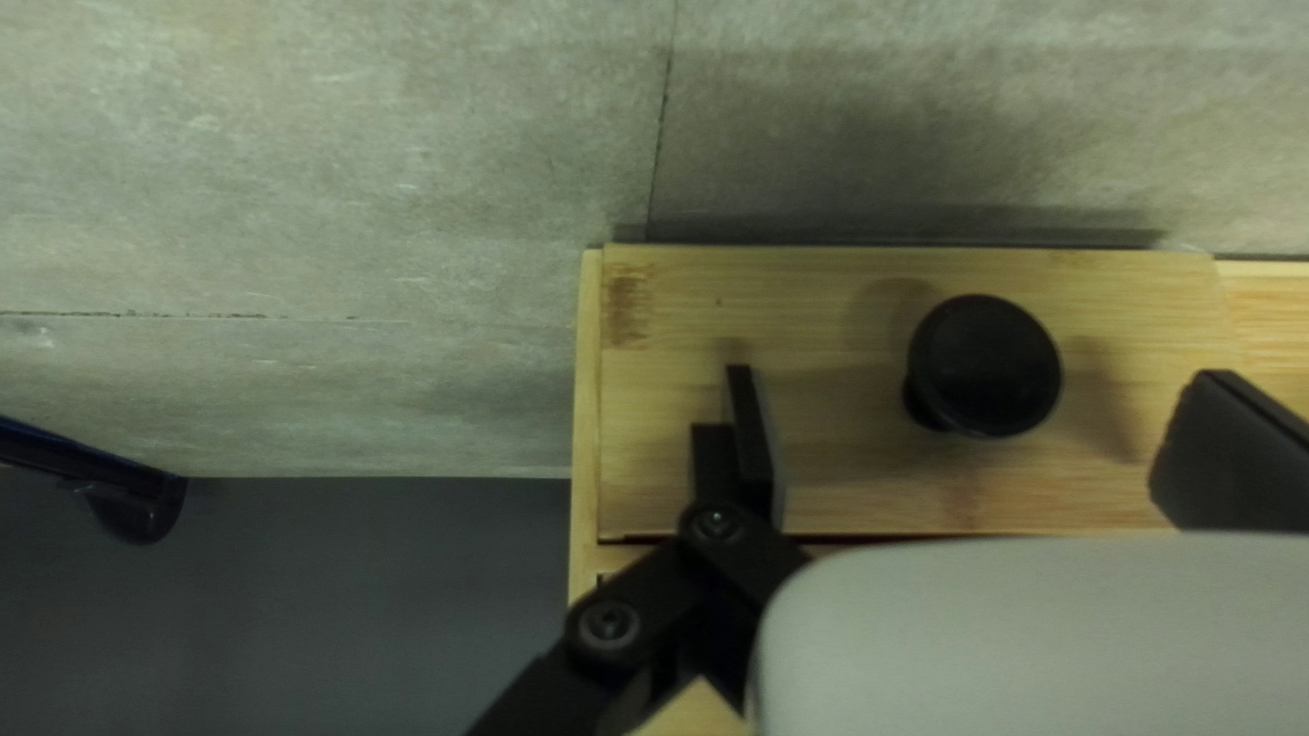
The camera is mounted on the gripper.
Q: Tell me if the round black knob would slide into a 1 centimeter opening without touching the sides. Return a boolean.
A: False
